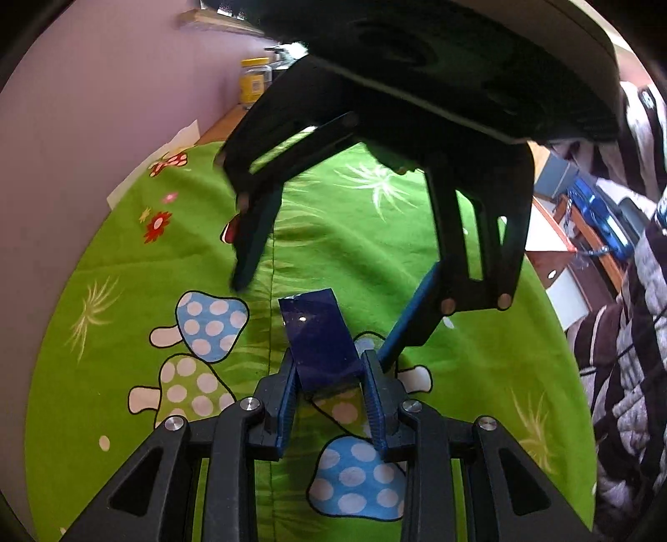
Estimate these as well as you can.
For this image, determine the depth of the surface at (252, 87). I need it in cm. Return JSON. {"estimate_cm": 49.4}
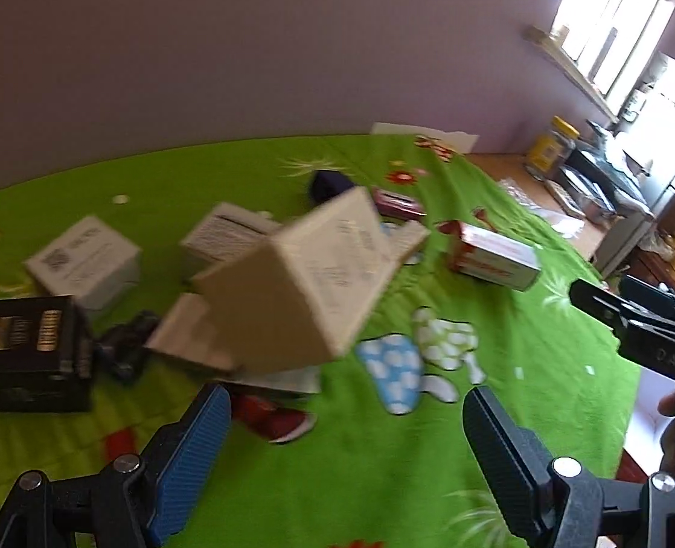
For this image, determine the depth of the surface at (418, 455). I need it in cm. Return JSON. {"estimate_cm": 18.4}
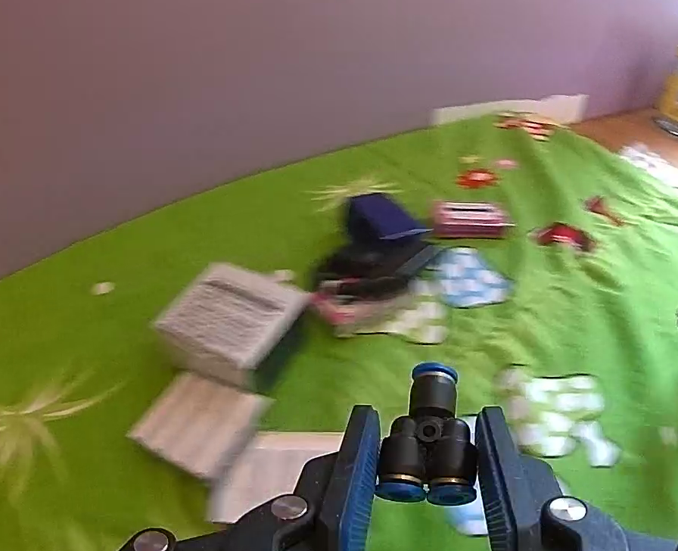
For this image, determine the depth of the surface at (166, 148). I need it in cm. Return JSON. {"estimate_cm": 29.5}
